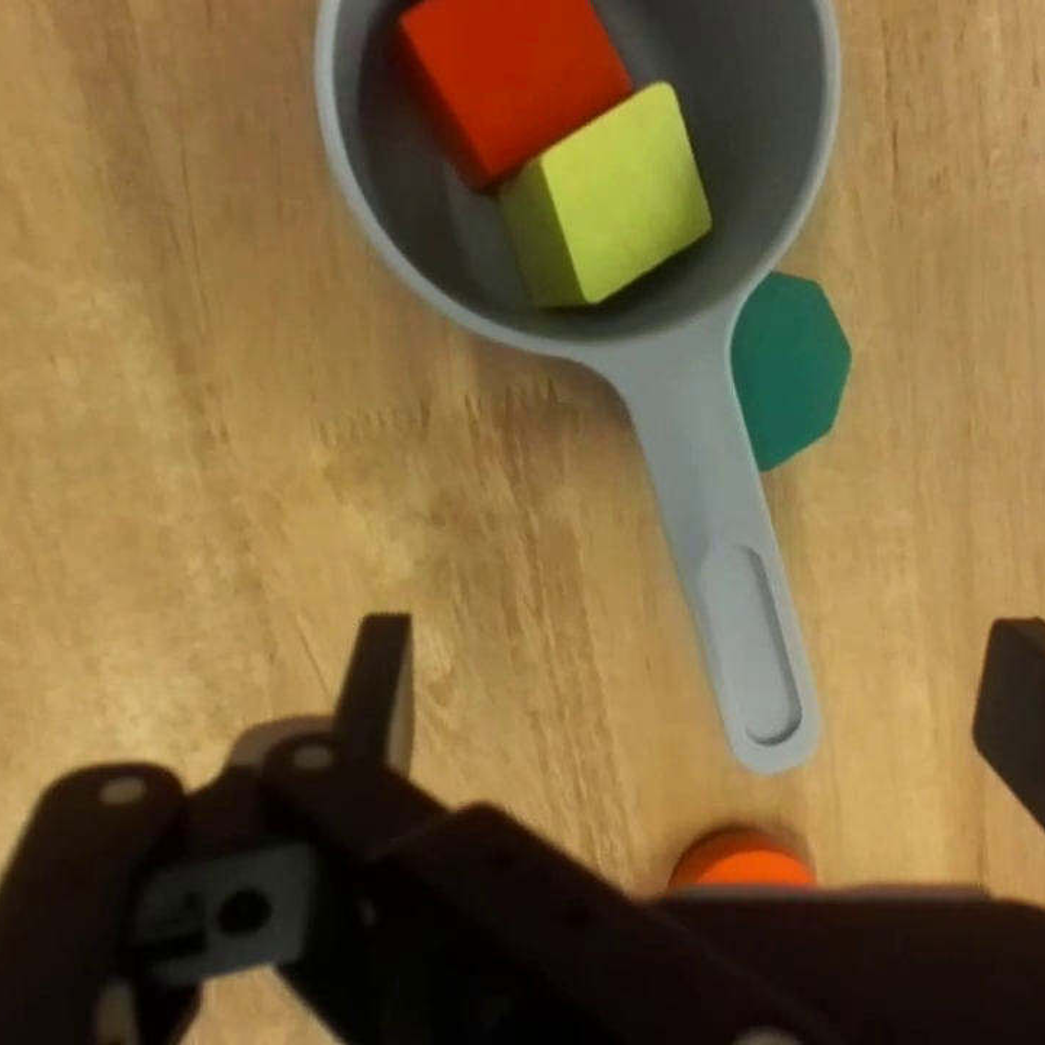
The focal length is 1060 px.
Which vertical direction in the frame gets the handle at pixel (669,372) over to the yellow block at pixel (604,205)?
up
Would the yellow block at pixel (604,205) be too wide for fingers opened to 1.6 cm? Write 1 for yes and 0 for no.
1
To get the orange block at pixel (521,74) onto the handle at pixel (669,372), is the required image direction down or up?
down
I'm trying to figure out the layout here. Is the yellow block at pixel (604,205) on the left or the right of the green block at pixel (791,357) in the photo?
left
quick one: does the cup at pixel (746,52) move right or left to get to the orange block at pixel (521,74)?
left
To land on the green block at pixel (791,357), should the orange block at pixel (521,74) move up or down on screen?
down
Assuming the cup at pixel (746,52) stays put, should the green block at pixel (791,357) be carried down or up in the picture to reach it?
up
